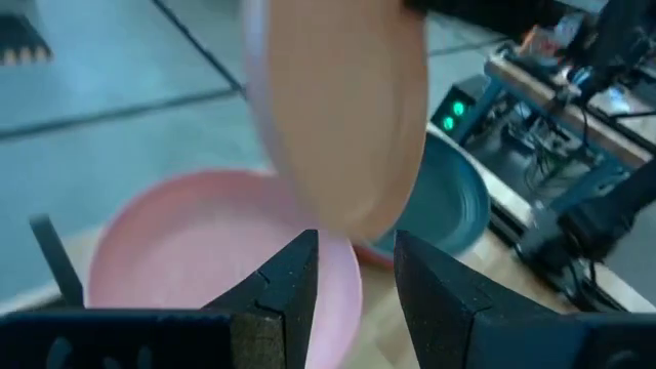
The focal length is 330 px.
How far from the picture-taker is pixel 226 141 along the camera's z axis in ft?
5.956

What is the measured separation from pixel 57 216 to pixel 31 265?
20.9cm

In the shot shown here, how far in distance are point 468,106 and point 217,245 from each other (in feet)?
6.703

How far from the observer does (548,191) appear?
2364 mm

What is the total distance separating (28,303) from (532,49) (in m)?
1.961

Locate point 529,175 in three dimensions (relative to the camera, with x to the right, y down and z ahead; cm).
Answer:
(146.6, -8.6, 242.5)

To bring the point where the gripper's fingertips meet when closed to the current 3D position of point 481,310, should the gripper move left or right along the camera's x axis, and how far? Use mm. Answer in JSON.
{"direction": "right", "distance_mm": 17}

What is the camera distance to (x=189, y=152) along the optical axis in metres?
1.682

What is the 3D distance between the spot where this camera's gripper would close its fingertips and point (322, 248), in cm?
20.7

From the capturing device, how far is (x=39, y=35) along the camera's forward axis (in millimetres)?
1898

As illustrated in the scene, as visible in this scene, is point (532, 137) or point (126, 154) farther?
point (532, 137)

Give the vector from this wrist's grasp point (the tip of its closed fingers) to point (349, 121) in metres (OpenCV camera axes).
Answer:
(0.002, -0.061, 0.102)

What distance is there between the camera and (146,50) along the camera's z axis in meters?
2.143

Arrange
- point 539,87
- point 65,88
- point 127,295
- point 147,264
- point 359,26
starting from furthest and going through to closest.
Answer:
point 65,88, point 539,87, point 147,264, point 127,295, point 359,26

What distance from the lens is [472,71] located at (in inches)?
148.38

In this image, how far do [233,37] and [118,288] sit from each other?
275.9cm

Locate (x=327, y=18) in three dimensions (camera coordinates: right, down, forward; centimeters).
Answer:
(-0.1, -9.1, 17.9)

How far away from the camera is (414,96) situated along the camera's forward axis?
0.268 meters

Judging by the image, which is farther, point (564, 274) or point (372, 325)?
point (564, 274)

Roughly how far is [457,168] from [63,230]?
1.438 metres

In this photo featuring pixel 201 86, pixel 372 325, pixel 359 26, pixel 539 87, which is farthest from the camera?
pixel 201 86

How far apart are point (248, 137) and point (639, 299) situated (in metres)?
1.718

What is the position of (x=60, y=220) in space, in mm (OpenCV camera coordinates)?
(-1028, 128, 1254)

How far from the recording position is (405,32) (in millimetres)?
242

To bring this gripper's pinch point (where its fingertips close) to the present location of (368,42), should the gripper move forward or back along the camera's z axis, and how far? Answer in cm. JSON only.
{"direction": "forward", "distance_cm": 10.8}

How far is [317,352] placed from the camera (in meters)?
0.250

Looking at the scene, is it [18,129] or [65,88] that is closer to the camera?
[18,129]
